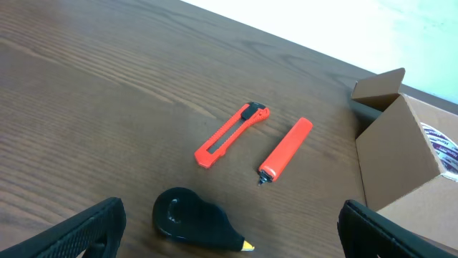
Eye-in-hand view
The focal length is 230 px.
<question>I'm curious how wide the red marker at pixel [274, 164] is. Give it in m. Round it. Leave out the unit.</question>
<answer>0.02</answer>
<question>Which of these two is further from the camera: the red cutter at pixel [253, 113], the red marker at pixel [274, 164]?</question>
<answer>red cutter</answer>
